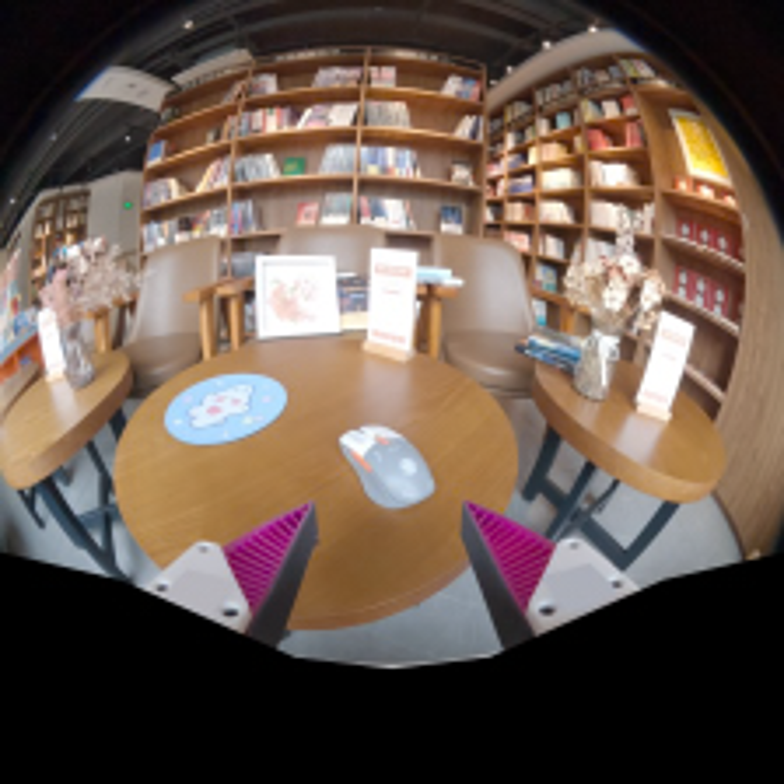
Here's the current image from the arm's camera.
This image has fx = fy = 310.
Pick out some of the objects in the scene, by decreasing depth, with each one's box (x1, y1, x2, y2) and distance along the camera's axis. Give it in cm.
1. book: [441, 206, 466, 234], 193.0 cm
2. book: [298, 200, 318, 224], 187.1 cm
3. book: [318, 192, 354, 224], 170.5 cm
4. book: [452, 161, 476, 186], 170.1 cm
5. book: [280, 158, 304, 175], 164.1 cm
6. brown leather chair: [434, 234, 536, 396], 121.4 cm
7. brown leather chair: [276, 224, 388, 273], 111.7 cm
8. brown leather chair: [122, 238, 220, 396], 102.9 cm
9. white framed picture: [256, 256, 340, 340], 97.0 cm
10. white sign stand: [364, 248, 416, 360], 55.5 cm
11. glass vase: [574, 312, 623, 402], 47.5 cm
12. blue round mouse pad: [164, 374, 287, 444], 40.9 cm
13. gray computer mouse: [340, 427, 434, 508], 28.7 cm

